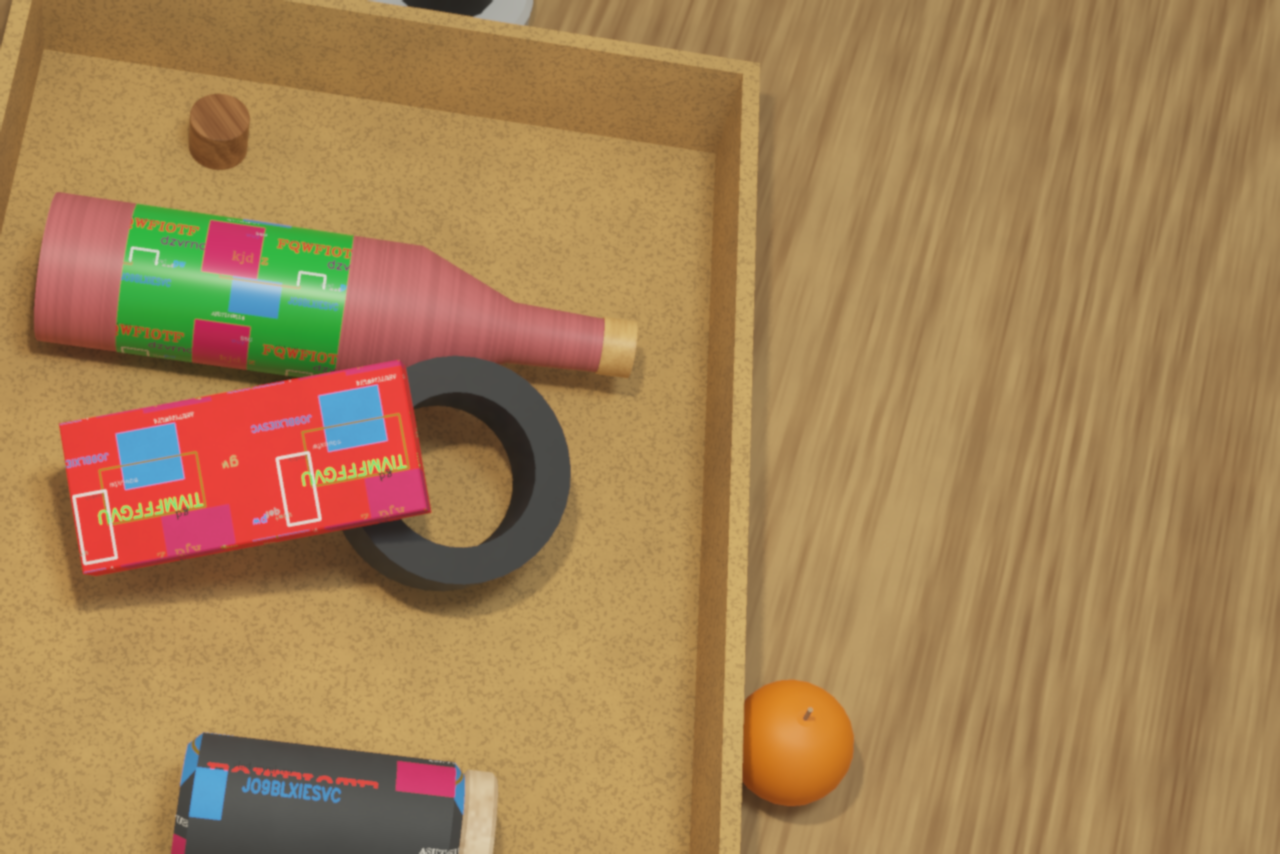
Which is nearer in depth, the cylinder at (x=218, y=131) or the box at (x=244, y=468)?
Answer:
The box.
Which is nearer in depth, the spot at (x=845, y=839) or the spot at (x=1146, y=184)?
Answer:
The spot at (x=845, y=839).
Which is nearer in depth, the spot at (x=30, y=236) or the spot at (x=393, y=848)?
Answer:
The spot at (x=393, y=848).
depth from camera for the bottle at (x=286, y=297)
A rough figure will do.
Answer:
4 feet.
distance from camera to the spot at (x=899, y=584)? A rough figure will do.
Answer:
4 feet.
What depth would a depth sensor at the camera report for the spot at (x=392, y=570)? A rough figure will do.
Answer:
4 feet.
Checking: how far is the spot at (x=899, y=584) from the bottle at (x=286, y=297)? A rough figure will do.
Answer:
1 foot.
